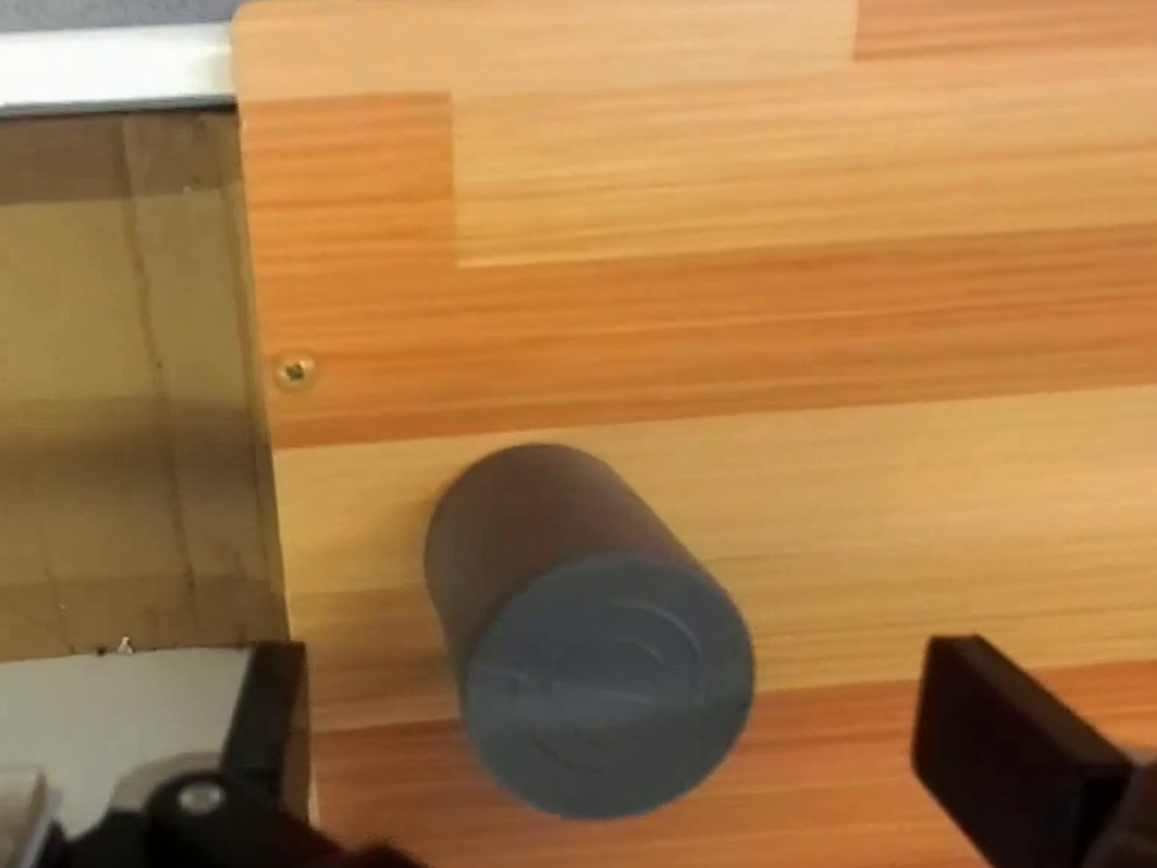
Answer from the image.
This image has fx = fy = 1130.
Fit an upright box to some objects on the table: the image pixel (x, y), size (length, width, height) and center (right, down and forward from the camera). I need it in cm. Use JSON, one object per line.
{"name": "dark gray cylinder", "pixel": [600, 671], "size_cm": [4.0, 3.8, 7.0], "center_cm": [-0.3, 2.7, 18.8]}

